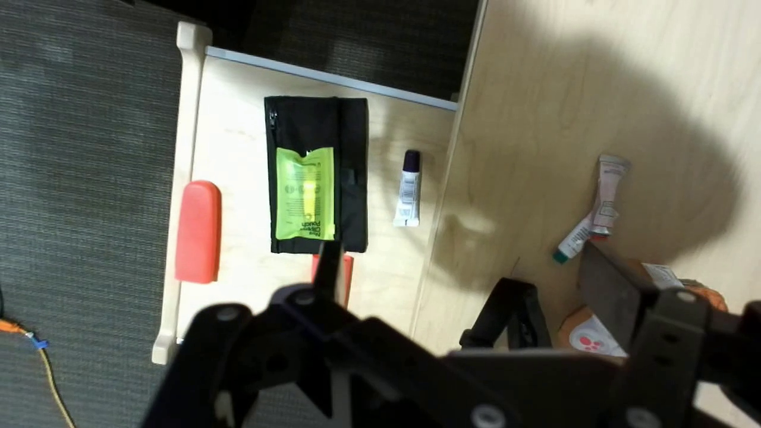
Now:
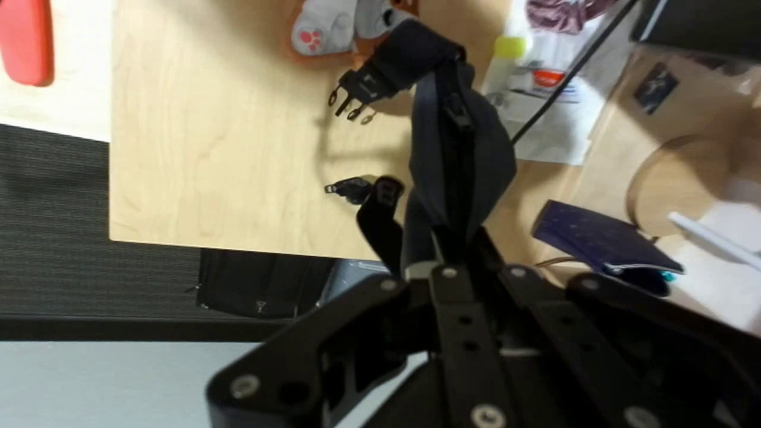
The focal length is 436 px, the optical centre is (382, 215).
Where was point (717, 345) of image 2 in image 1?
on the gripper
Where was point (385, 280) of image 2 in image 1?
on the gripper
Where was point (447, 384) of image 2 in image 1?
on the gripper
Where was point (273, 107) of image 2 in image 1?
hidden
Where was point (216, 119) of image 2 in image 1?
hidden
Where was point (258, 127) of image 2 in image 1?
hidden
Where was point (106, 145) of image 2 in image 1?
hidden
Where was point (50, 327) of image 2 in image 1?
out of view
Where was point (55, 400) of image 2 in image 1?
out of view
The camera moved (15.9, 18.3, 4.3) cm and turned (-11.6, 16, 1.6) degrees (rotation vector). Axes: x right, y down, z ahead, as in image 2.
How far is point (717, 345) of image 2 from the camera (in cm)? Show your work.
In image 1: it moves with the camera, so can't triangulate
Estimated depth ≈ 9.7 cm
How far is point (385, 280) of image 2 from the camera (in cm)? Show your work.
In image 1: it moves with the camera, so can't triangulate
Estimated depth ≈ 12.1 cm
